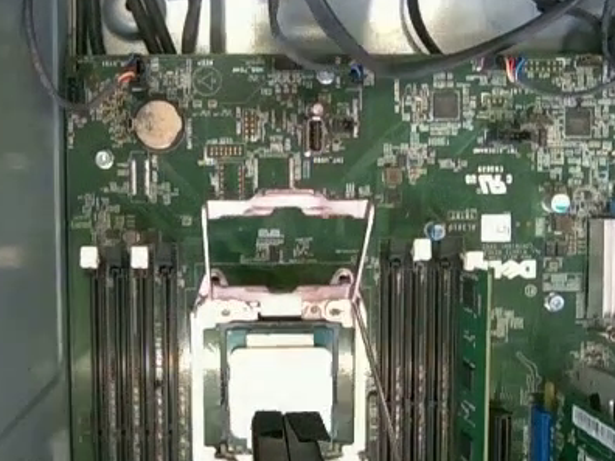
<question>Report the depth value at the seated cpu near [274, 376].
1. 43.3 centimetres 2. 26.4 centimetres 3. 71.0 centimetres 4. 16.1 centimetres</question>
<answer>2</answer>
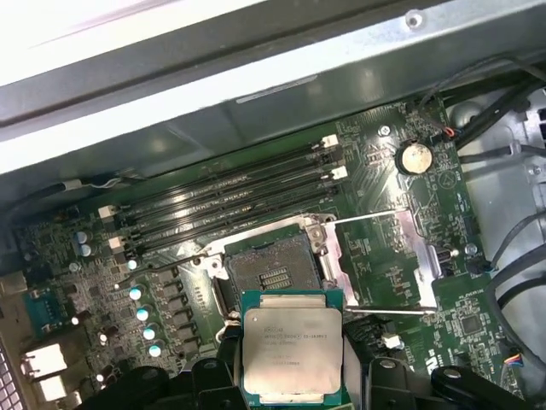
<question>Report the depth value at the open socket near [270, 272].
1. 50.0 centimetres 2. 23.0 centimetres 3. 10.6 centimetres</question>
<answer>2</answer>
